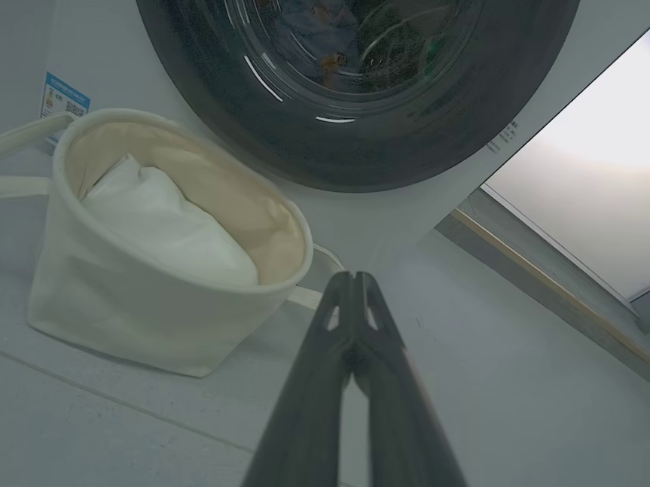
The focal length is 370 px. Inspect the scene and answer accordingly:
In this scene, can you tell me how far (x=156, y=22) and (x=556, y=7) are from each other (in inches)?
17.40

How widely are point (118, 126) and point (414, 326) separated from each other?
69.8 cm

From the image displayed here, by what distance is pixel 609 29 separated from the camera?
0.38 m

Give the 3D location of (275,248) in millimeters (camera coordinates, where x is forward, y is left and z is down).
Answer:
(576, 75, 8)

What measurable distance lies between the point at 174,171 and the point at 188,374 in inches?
11.56

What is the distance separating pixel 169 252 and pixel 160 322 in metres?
0.13

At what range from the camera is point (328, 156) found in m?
0.51

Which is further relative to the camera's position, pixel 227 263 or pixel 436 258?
pixel 436 258

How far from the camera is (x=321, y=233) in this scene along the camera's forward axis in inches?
25.02

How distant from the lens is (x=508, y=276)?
4.529 feet

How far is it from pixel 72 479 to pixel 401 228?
0.51 meters

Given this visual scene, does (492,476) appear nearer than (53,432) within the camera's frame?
No

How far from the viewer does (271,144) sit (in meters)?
0.51

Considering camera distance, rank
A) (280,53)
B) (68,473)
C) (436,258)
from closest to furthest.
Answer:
1. (68,473)
2. (280,53)
3. (436,258)

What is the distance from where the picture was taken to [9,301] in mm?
474

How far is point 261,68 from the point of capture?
49.6 centimetres

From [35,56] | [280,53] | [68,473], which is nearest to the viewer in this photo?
[68,473]

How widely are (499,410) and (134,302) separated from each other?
0.82m

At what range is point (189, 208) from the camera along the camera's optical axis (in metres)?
0.59

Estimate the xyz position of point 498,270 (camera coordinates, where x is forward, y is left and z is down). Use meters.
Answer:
(1.368, -0.663, 0.105)

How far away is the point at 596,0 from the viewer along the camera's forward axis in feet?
1.19

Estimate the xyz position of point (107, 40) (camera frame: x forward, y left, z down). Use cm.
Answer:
(49.8, 28.4, -26.6)
